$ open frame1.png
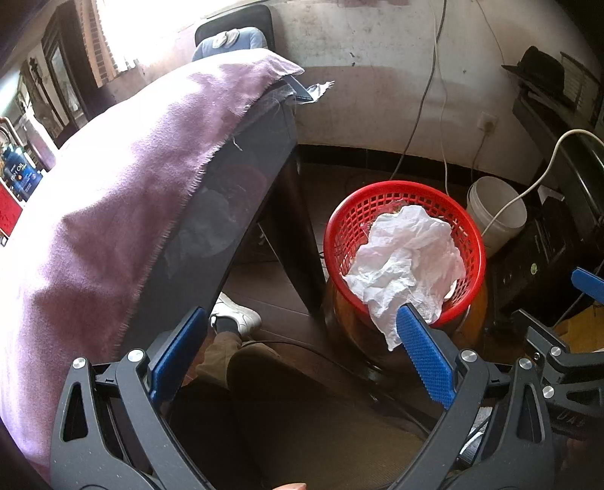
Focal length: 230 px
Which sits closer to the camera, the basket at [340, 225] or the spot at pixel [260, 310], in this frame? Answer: The basket at [340, 225]
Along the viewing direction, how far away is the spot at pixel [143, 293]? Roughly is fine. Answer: 0.09 meters
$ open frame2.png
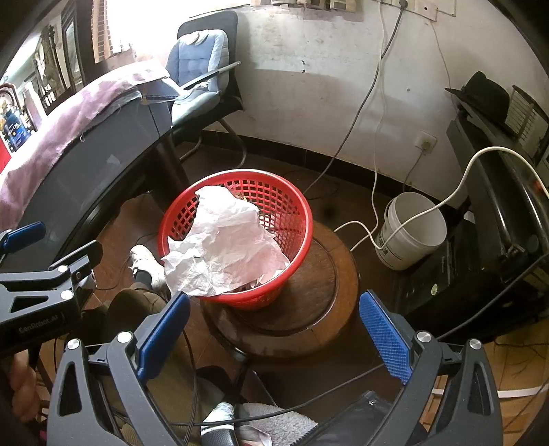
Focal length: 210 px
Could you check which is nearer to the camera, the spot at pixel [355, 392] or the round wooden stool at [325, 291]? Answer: The round wooden stool at [325, 291]
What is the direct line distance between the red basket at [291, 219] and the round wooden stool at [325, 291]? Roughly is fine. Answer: 0.17 meters
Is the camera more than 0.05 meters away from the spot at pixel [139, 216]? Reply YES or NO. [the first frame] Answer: YES
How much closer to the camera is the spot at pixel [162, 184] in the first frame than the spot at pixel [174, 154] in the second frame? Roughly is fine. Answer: 0.23 meters
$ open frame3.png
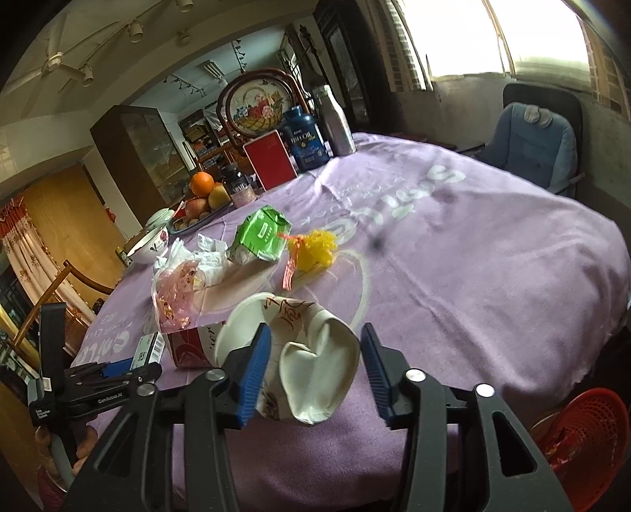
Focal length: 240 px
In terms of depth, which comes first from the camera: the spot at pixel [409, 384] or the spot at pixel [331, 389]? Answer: The spot at pixel [409, 384]
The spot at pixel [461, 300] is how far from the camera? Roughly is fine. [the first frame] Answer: 0.21 meters
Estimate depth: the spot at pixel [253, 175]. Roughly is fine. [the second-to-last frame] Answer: 0.32 meters
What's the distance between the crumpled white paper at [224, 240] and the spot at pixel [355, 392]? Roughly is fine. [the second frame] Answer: 0.74 meters
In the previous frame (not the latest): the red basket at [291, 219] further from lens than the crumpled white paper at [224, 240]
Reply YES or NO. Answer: YES
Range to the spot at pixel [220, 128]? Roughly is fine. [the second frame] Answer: 1.18 meters
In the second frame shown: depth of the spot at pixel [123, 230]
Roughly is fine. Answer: 0.93 meters
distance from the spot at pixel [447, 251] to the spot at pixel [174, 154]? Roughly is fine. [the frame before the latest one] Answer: 0.69 meters
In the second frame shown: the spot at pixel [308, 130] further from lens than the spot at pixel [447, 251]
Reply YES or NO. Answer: YES
